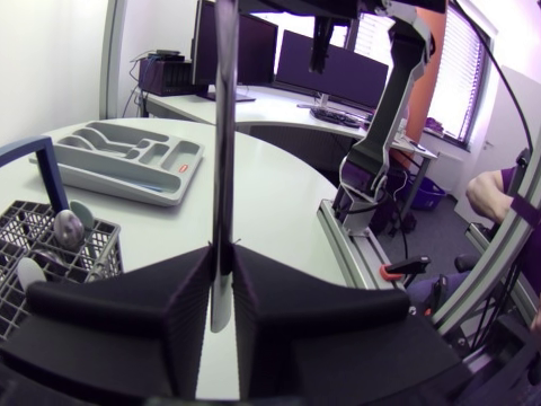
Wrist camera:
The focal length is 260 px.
Between the point at (285, 113) and the point at (293, 249), the one that comes first in depth is the point at (293, 249).
Straight-line distance, the point at (126, 64) to the point at (192, 9): 0.86 m.
The point at (191, 265) appears at a camera distance of 0.07 m.
Measured in 3D, the distance from the point at (285, 113) to the point at (191, 265) is 1.46 m.
Between the point at (158, 44) and the point at (126, 64), the one that lies farther from the camera is the point at (158, 44).
The point at (293, 249) lies at a distance from the point at (176, 64) of about 1.21 m.
The estimated depth of the point at (192, 9) from the camera is 1.57 m.
From where the picture was taken, the point at (176, 64) is about 1.16 m away.
